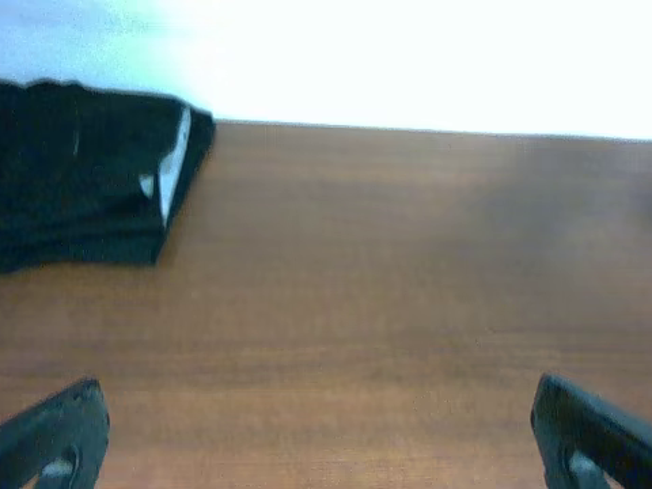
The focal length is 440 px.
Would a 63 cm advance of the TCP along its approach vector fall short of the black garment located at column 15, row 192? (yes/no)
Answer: no
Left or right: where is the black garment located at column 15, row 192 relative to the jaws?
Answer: left
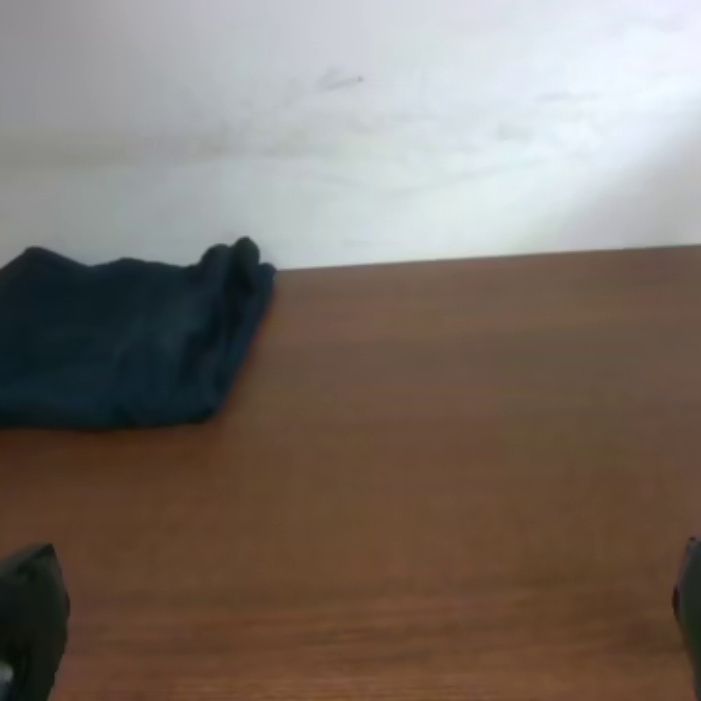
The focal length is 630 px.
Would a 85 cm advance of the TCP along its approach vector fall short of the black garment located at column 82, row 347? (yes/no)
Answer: no
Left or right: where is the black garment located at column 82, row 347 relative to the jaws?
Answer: left
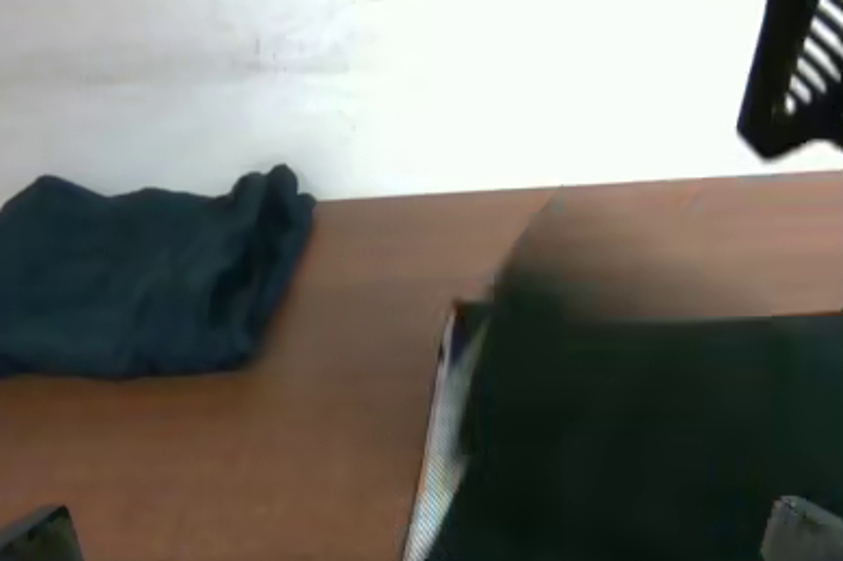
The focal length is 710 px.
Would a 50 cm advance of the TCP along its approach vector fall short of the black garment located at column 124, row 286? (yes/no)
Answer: no
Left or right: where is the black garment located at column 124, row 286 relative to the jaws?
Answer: left
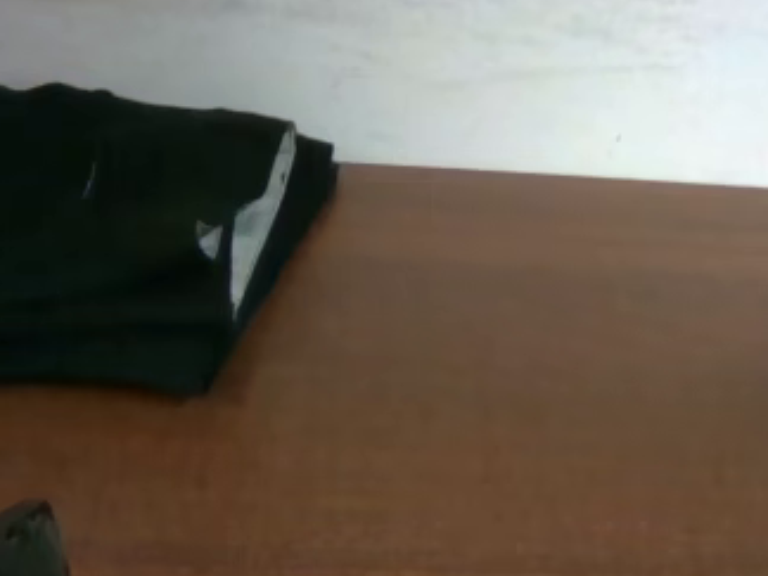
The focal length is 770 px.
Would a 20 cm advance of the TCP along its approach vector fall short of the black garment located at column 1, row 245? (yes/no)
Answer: yes
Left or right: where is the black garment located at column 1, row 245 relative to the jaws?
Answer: left
